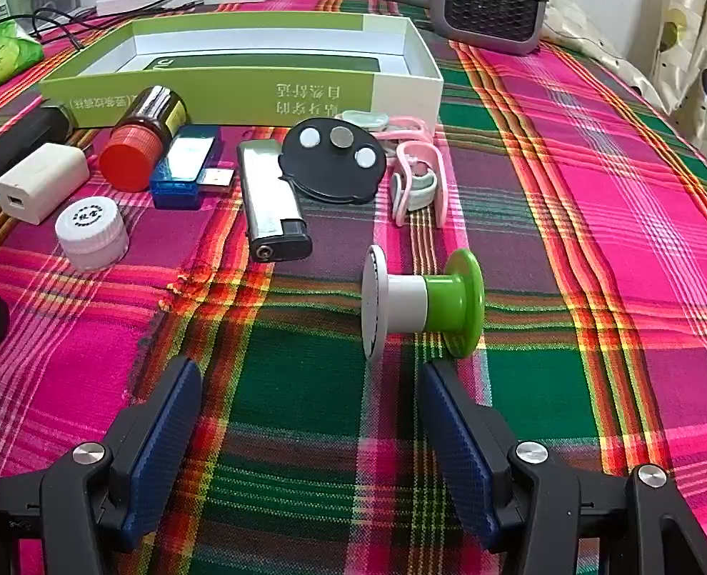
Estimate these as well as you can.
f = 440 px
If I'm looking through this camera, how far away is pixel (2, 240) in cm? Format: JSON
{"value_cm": 15.2}
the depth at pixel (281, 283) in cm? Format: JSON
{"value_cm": 15.2}
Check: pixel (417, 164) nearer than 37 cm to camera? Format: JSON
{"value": true}
